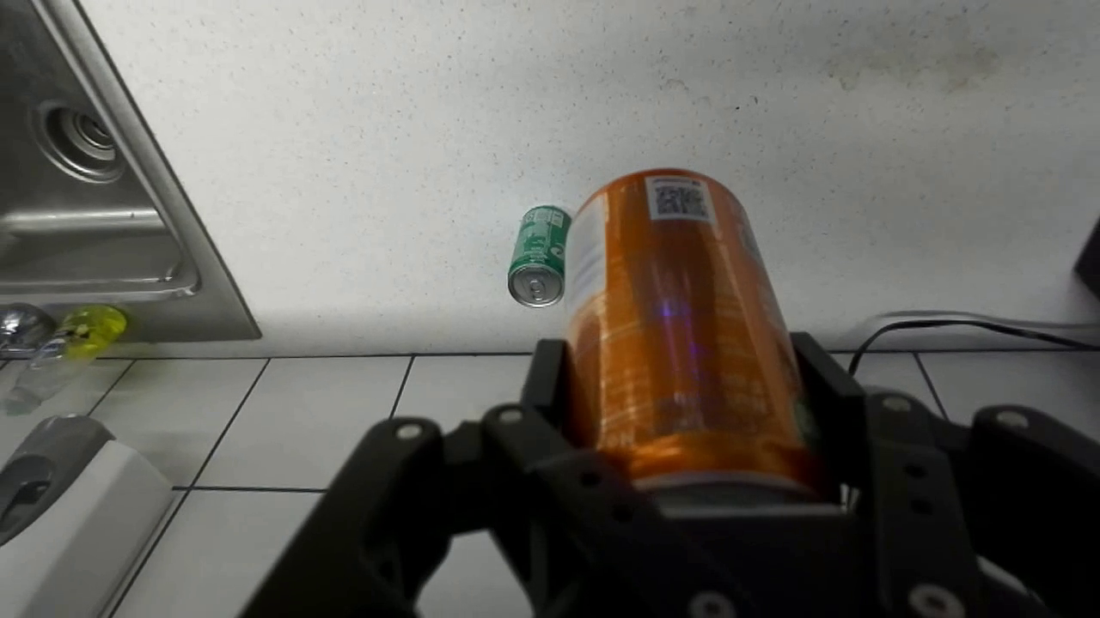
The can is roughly 5 cm across.
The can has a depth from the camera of 14 cm.
